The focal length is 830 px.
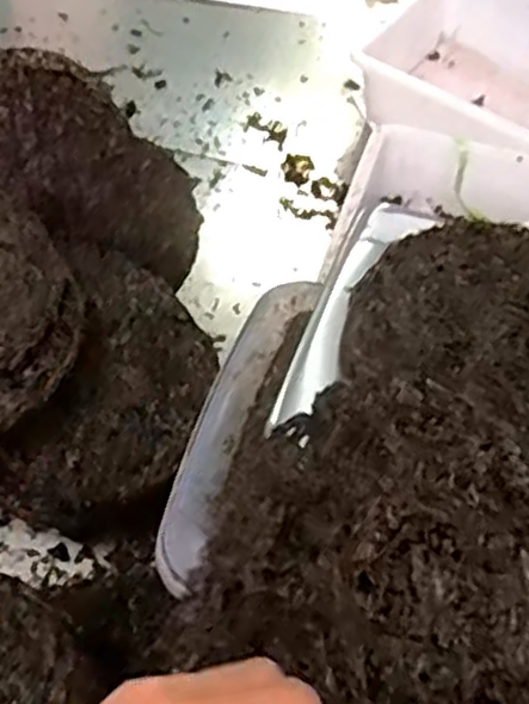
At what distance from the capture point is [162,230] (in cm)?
86.6

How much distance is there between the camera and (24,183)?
32.29 inches

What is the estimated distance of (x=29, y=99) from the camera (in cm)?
82.1

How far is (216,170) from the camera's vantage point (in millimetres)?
1055

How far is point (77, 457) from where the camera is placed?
26.38 inches

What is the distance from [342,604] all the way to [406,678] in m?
0.038

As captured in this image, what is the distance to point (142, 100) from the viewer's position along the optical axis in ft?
3.648

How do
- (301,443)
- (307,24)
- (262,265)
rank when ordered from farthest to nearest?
(307,24) > (262,265) > (301,443)

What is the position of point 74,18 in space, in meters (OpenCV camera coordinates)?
(-0.284, -0.499, 1.208)

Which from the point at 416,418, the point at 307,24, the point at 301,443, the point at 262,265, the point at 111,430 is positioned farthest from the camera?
the point at 307,24

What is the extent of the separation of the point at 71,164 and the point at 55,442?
30.2 cm

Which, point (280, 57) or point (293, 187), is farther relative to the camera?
point (280, 57)

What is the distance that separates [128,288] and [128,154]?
0.177 meters

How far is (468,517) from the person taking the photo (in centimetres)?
31.0

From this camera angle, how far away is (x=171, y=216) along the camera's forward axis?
0.868m

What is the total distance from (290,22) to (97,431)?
2.646 ft

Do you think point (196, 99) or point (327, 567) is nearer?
point (327, 567)

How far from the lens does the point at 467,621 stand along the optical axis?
298 mm

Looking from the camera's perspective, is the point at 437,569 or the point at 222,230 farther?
the point at 222,230

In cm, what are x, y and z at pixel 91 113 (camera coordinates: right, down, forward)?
(-17.7, -24.2, 83.1)

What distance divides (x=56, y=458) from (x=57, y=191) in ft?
0.954

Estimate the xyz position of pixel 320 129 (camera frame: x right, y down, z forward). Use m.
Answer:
(0.076, -0.301, 1.106)

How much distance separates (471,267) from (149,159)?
41.3cm
